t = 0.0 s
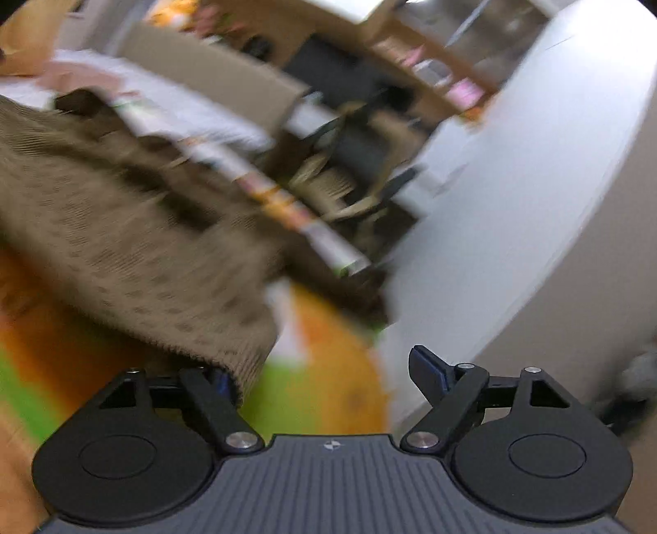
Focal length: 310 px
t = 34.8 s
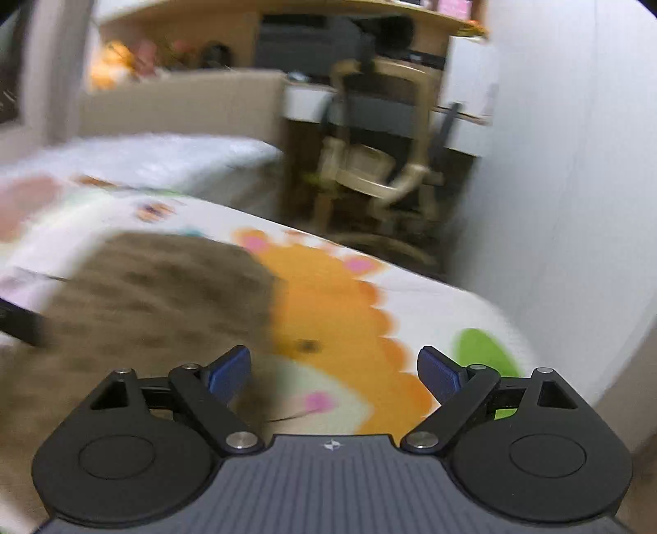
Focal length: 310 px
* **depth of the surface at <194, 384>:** 0.08 metres.
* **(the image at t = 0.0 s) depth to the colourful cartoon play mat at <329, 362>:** 0.28 metres.
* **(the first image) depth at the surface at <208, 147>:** 0.59 metres.
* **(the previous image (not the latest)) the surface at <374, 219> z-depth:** 1.30 metres.
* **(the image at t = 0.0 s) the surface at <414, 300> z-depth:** 1.12 metres.
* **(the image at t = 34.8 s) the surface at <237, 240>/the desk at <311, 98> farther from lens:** The desk at <311, 98>.
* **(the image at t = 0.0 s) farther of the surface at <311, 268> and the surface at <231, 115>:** The surface at <231, 115>.
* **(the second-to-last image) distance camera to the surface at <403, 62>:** 1.60 metres.
